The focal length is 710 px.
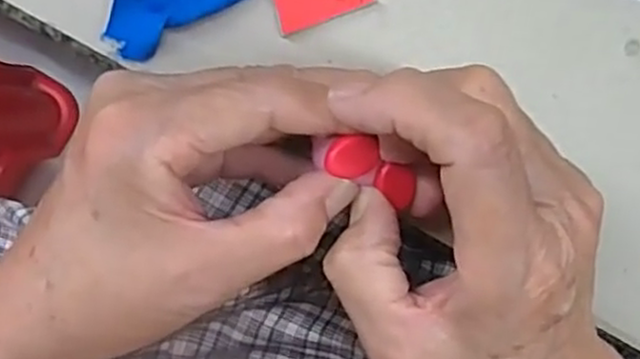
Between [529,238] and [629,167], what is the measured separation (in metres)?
0.110

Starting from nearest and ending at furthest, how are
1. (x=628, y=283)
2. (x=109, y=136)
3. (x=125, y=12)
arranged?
(x=109, y=136) < (x=125, y=12) < (x=628, y=283)

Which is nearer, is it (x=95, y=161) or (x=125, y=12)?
(x=95, y=161)

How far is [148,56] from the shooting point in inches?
9.89

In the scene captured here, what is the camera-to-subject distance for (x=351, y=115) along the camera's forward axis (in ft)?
0.607

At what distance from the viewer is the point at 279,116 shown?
206mm

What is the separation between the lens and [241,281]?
209 mm

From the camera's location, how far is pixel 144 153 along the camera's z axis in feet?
0.634

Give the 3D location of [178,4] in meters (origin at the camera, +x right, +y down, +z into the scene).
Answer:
(-0.047, -0.058, 0.244)

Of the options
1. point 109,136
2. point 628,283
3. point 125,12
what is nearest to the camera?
point 109,136

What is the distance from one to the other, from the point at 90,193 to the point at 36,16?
8.6 cm

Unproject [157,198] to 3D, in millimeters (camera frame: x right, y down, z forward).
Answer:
(-45, 6, 198)

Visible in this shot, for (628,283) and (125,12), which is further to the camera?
(628,283)

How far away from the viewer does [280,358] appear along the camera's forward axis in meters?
0.308

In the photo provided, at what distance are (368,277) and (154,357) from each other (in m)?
0.137

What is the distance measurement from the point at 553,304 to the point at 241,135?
9.8cm

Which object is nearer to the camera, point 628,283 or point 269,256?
point 269,256

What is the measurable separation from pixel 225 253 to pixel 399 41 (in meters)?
0.105

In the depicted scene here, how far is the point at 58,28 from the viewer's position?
0.251 metres

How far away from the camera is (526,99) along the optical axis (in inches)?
10.38

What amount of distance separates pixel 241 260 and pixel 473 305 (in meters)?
0.068

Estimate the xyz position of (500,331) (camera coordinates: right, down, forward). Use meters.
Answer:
(0.050, 0.042, 0.193)

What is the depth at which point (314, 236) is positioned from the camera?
0.215m
